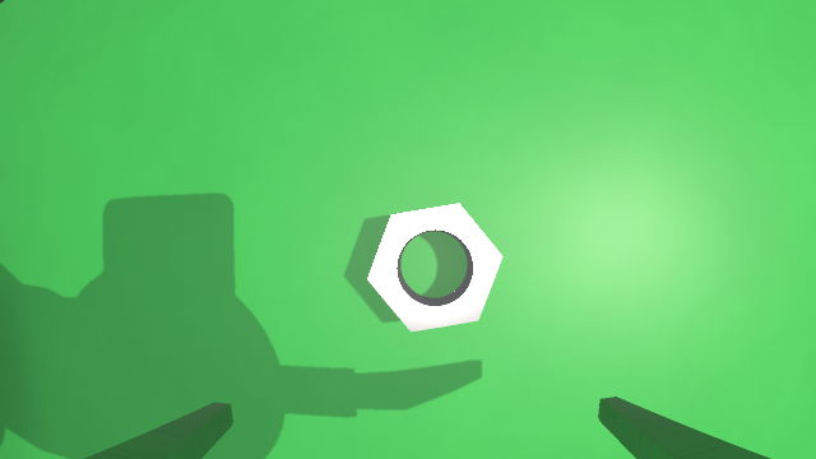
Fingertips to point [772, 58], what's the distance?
about 239 millimeters
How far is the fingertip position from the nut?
about 43 millimeters
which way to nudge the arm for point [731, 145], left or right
right
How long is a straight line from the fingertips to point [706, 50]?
about 199 millimeters
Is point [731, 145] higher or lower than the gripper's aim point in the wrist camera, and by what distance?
86 millimeters up
